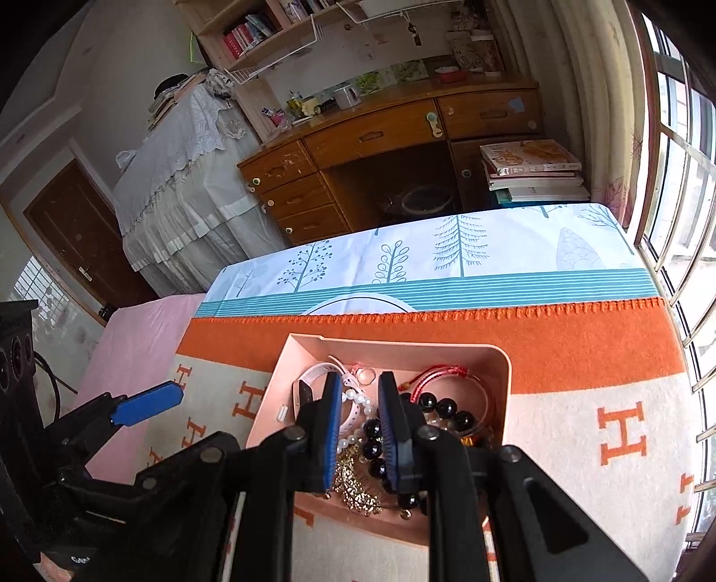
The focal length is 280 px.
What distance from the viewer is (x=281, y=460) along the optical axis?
2.62 inches

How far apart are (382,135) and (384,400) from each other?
0.926m

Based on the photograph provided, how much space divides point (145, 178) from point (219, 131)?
2.318 ft

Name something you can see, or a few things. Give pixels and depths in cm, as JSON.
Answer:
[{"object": "pink tray", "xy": [273, 379], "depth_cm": 21.3}]

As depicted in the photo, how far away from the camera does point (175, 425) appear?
0.962 feet

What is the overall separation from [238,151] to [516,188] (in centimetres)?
118.6

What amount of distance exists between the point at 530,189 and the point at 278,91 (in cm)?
134.7

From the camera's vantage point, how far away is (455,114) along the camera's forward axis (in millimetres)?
655

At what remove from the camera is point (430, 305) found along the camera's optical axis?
0.257m

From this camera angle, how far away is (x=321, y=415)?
0.089 metres

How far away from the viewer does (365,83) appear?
1.015 meters

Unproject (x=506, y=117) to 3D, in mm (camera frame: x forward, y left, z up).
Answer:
(603, -457, 594)

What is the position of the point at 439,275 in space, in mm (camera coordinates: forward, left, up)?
(274, -83, 34)

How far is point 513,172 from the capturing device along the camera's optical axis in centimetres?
51.3

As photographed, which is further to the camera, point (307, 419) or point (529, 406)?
point (529, 406)

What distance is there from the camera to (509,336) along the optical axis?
0.201 meters

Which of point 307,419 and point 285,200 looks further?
point 285,200

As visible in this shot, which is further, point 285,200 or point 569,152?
point 285,200
